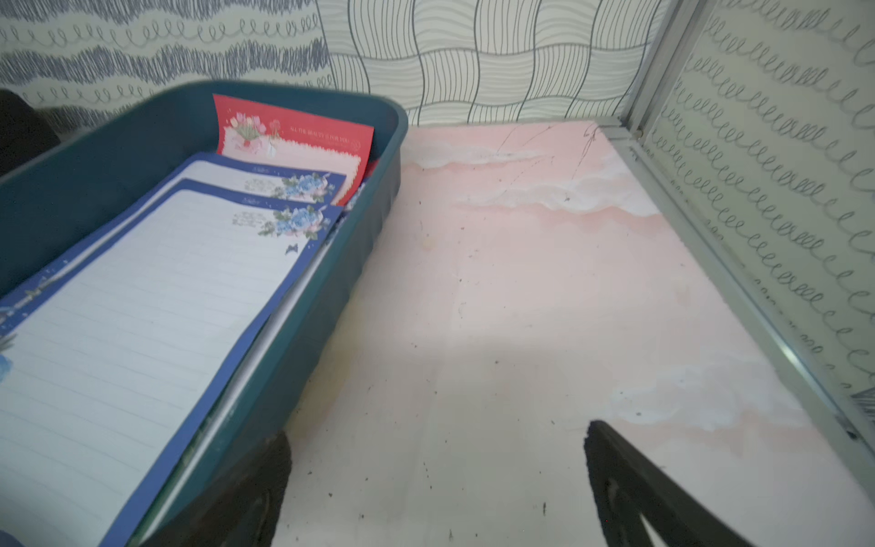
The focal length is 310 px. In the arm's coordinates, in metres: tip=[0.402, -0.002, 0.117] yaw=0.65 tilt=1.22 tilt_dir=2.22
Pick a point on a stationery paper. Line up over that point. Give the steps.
Stationery paper: at (126, 343)
Where the gripper would land: (435, 494)
Offset right in the picture ≈ -0.203 m
Offset up in the picture ≈ 0.074 m
Picture right, in the arm's axes = (cos(yaw), sin(yaw)) = (cos(0.65), sin(0.65)) = (0.796, 0.605)
Picture up, in the arm's axes = (-sin(yaw), cos(yaw)) = (-0.605, 0.796)
Move = offset right × picture right + offset up × picture up = -0.203 × (0.796, 0.605) + 0.074 × (-0.605, 0.796) = (-0.206, -0.064) m
New position = tip + move = (0.402, -0.002) + (-0.206, -0.064) = (0.196, -0.066) m
Distance to move = √((-0.206)² + (-0.064)²) = 0.216 m
Lined up before the move (within 0.02 m)? 0.216 ≥ 0.02, so no
